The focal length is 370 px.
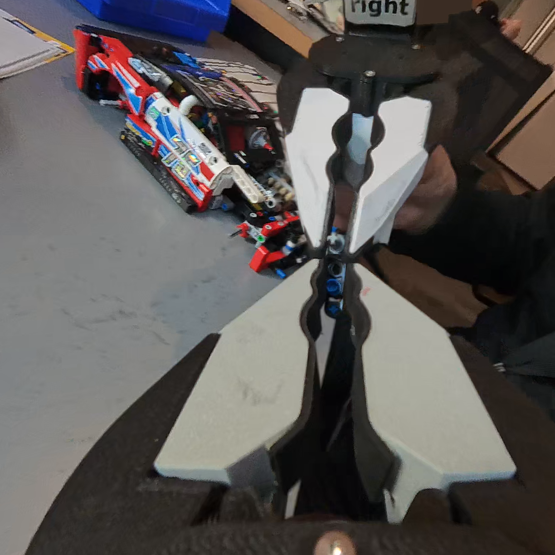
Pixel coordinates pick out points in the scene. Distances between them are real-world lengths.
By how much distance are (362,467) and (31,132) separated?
0.345 m

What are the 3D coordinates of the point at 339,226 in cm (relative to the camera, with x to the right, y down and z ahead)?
(4.2, -3.2, 23.3)

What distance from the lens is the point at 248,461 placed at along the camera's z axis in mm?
65

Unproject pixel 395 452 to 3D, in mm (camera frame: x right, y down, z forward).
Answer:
(22, 32, 62)

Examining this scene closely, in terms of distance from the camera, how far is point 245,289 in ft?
0.959

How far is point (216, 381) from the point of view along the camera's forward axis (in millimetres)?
84

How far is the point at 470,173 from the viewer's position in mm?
1042

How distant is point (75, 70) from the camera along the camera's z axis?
40.7 centimetres

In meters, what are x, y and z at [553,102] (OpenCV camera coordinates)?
(3.563, -2.235, 4.283)

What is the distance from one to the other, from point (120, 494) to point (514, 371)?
0.913 feet

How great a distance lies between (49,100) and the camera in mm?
356

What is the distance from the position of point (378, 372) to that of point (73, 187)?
0.928 feet

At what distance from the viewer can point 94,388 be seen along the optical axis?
200 mm

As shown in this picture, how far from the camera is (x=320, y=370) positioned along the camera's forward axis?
264 mm

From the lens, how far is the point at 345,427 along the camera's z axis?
23.8 cm
